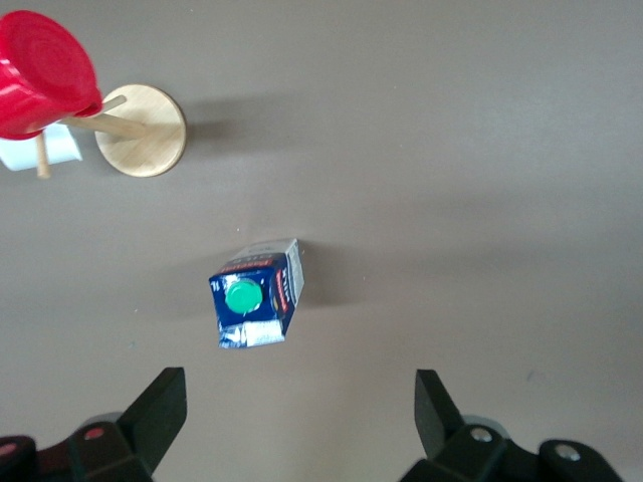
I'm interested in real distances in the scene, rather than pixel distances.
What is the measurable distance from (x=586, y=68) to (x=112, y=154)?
0.67 metres

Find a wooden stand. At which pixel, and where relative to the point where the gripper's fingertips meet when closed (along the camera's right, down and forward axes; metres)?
(142,144), offset (-0.245, -0.204, 0.378)

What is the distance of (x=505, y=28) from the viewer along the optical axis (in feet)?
1.70

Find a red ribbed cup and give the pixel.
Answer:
(41, 71)

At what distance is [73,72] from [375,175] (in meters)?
0.38

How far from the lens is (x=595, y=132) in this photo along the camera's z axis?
540 millimetres

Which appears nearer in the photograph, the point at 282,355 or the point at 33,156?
the point at 33,156

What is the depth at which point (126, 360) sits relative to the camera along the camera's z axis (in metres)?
0.61

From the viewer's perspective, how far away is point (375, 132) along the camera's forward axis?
1.787 ft

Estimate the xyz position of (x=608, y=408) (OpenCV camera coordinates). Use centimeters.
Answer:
(45.4, 26.1, 61.8)

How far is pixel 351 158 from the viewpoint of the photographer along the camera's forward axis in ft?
1.81

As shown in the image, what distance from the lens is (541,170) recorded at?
0.55 m

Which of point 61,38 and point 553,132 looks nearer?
point 61,38

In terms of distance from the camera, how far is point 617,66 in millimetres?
524

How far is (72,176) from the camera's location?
0.56 m

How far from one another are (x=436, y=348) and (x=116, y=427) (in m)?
0.56

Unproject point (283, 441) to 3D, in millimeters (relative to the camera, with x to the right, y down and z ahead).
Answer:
(-67, 323, 638)

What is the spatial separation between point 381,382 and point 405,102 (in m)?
0.42

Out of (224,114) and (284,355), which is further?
(284,355)
